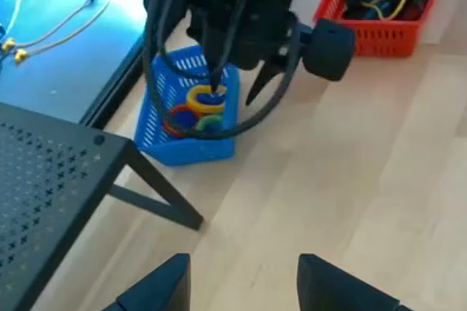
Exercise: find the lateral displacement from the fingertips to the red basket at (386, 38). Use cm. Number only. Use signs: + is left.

-17.7

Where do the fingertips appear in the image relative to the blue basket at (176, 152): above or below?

below

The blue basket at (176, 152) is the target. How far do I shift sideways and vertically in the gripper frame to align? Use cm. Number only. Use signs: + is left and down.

4.7, 3.6

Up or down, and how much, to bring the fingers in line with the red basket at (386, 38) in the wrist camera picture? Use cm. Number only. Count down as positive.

-8.5

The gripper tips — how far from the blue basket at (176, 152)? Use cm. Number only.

33.7

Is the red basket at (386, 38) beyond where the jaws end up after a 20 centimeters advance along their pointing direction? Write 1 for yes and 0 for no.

1

